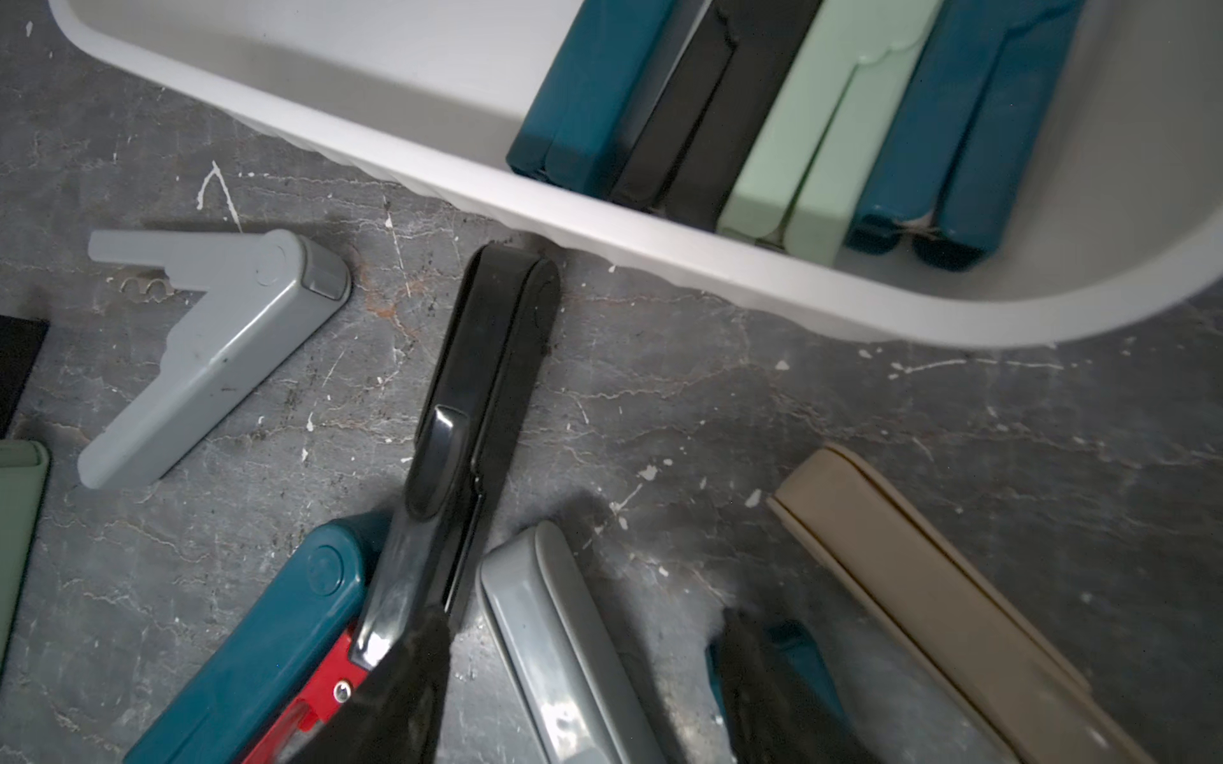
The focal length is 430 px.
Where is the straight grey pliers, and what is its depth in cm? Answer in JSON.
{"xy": [550, 634], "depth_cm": 13.2}
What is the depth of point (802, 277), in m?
0.09
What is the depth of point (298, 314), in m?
0.18
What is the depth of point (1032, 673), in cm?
10.3
